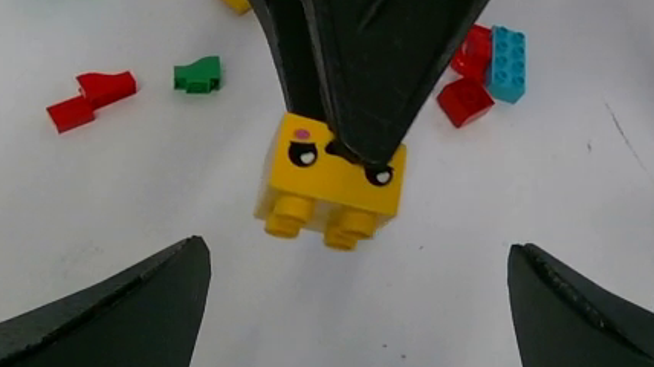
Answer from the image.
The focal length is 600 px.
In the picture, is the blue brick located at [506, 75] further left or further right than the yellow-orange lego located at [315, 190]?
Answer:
right
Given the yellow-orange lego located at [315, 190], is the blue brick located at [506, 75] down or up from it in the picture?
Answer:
up
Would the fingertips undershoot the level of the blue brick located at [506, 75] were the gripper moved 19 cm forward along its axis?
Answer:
yes
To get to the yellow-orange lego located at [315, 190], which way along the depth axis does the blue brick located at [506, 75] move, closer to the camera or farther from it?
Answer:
closer
